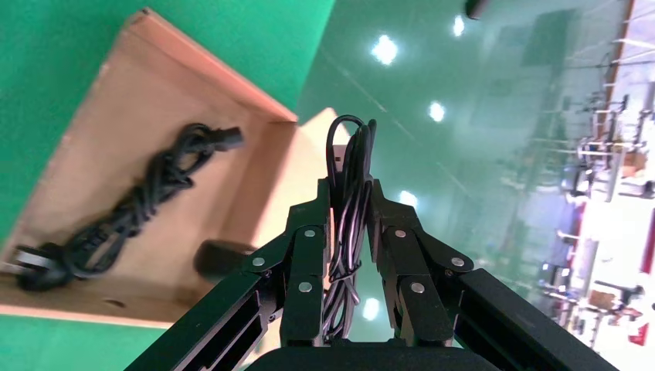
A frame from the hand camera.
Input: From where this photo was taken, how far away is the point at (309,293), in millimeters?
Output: Maybe 85 mm.
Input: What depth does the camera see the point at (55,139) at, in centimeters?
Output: It's 26.9 cm away.
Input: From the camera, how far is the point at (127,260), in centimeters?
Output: The camera is 32.0 cm from the point at (127,260).
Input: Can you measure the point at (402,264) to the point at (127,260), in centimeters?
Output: 31.3 cm
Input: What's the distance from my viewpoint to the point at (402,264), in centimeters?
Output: The depth is 9.6 cm.
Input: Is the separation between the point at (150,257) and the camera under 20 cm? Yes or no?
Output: No
